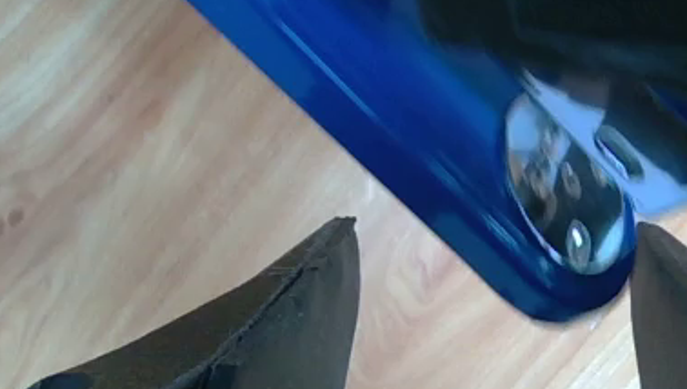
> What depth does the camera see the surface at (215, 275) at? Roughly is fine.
0.21 m
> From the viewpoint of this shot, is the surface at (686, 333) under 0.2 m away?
yes
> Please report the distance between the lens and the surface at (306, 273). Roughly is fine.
0.12 m
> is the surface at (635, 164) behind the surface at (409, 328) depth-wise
no
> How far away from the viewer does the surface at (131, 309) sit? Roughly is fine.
0.21 m
